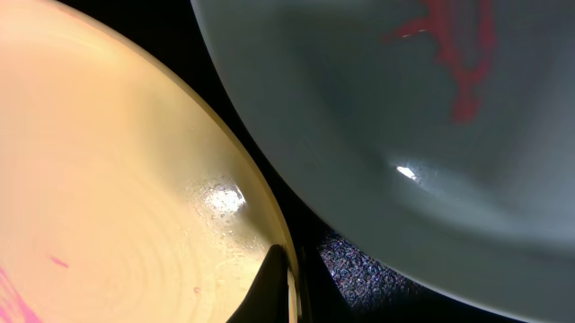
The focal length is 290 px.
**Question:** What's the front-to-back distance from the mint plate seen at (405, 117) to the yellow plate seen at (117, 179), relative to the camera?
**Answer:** 0.022 m

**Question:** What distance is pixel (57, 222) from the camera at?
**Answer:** 0.110 m

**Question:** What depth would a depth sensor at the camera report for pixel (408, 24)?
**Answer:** 0.070 m

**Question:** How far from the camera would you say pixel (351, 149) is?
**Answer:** 0.081 m

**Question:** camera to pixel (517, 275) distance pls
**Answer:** 0.080 m

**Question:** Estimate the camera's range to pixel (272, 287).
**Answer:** 0.067 m

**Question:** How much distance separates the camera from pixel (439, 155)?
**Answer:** 0.080 m

